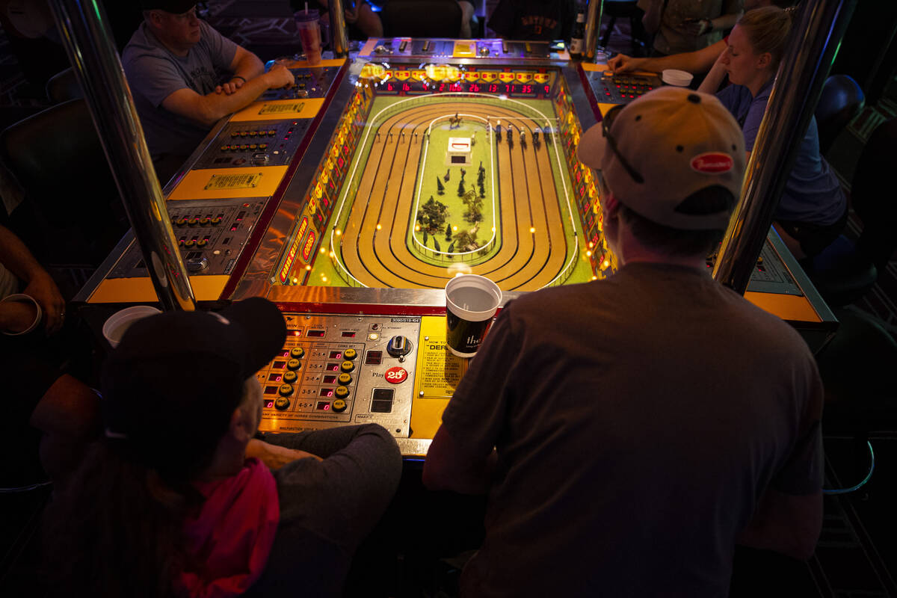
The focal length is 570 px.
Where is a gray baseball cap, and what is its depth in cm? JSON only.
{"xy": [667, 155], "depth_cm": 69.6}
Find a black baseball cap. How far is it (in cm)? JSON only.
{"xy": [185, 381], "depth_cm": 66.9}
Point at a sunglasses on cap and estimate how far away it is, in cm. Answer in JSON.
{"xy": [614, 144], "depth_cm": 74.9}
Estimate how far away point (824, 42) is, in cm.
75.5
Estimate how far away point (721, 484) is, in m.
0.665
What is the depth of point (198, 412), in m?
0.673
